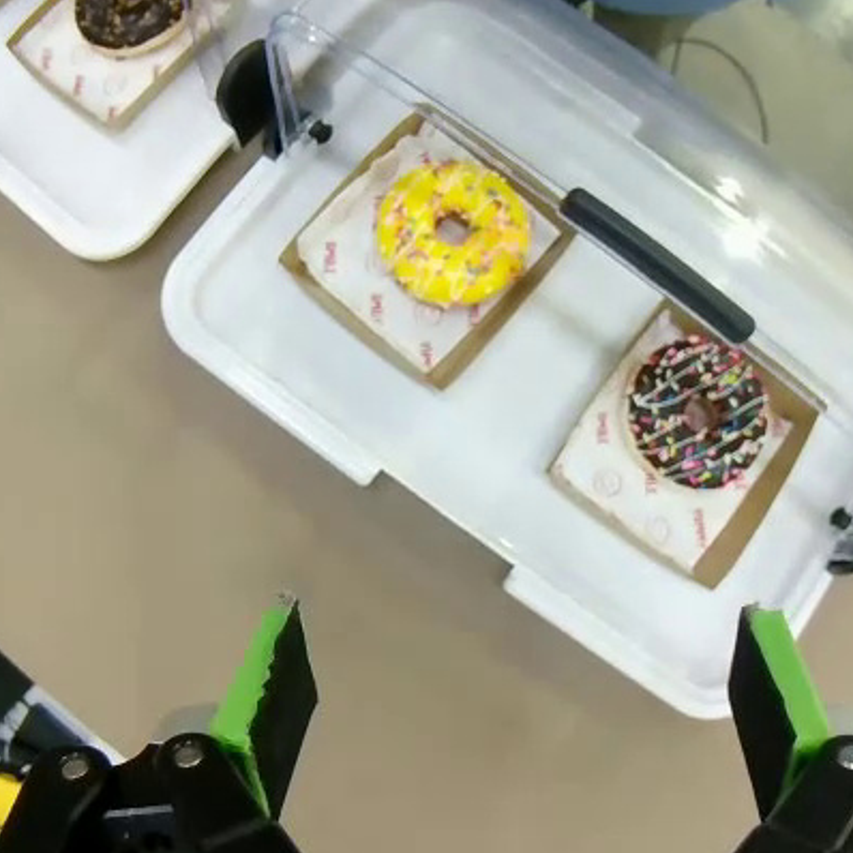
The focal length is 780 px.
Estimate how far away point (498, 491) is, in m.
0.476
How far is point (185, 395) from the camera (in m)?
0.466
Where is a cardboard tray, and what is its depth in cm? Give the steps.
Position in the image: (457, 358)
Edge pixels: (348, 175), (510, 315)
Size in pixels = √((510 - 348)² + (315 - 175)²) = 214 px
Real size ≈ 13.5 cm
Depth = focal length × real size / size in pixels = 780 × 13.5 / 214 = 49.2 cm
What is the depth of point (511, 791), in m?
0.458
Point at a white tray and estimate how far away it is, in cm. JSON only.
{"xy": [472, 446], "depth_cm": 47.8}
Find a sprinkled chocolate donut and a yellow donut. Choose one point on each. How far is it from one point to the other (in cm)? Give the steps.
Sprinkled chocolate donut: pixel (695, 397), depth ≈ 47.1 cm
Yellow donut: pixel (438, 273), depth ≈ 45.7 cm
Gap in the image plane ≈ 17.4 cm
Depth gap = 47.1 - 45.7 = 1.4 cm
Total distance = √(gap in the image plane² + depth gap²) = √(17.4² + 1.4²) = 17.5 cm
